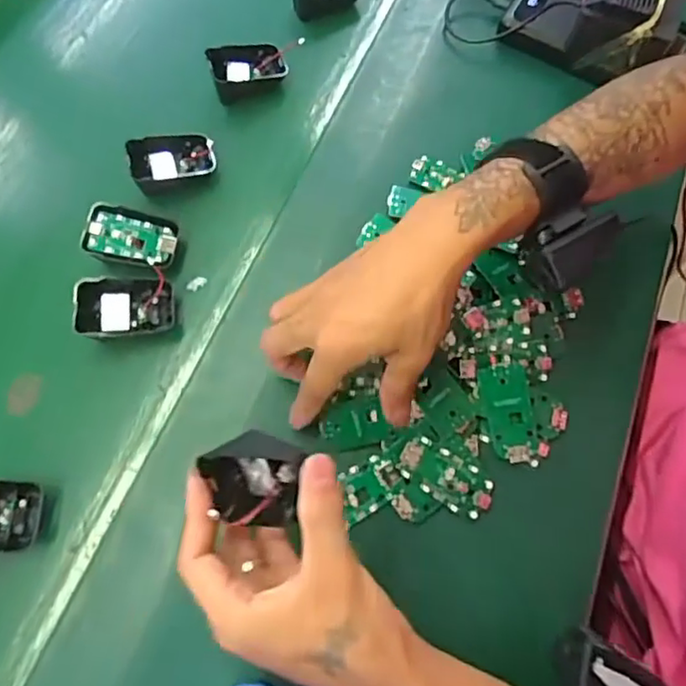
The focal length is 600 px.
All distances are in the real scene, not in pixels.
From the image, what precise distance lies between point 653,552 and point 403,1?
50.4cm

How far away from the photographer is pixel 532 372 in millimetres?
448

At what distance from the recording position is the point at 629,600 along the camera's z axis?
0.50m

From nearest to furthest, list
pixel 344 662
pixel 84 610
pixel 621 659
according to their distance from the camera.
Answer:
pixel 344 662, pixel 621 659, pixel 84 610

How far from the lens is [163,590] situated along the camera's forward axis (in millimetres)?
440

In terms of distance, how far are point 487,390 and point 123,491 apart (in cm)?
26.1

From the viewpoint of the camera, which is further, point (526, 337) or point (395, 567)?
point (395, 567)

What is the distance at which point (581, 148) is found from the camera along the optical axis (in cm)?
35.6

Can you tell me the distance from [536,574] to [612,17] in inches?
17.58

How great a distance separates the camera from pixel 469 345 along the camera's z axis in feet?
1.45

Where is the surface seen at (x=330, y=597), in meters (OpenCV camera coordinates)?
(-0.007, 0.116, 0.315)

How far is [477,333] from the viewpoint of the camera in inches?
17.39

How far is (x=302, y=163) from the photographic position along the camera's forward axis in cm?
56.9

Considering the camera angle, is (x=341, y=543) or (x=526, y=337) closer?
(x=341, y=543)

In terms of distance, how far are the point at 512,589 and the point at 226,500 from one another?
0.26 metres

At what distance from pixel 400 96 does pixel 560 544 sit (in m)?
0.39

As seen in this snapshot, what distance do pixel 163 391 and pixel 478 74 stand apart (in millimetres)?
388

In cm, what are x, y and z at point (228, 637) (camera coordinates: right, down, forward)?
(-5.5, 13.6, 32.1)

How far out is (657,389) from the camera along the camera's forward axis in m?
0.51

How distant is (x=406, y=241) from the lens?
1.139ft

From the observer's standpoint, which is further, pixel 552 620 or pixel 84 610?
pixel 552 620

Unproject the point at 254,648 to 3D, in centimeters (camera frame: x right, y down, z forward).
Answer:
(-4.2, 14.0, 31.9)

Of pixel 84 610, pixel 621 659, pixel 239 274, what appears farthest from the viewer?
pixel 239 274
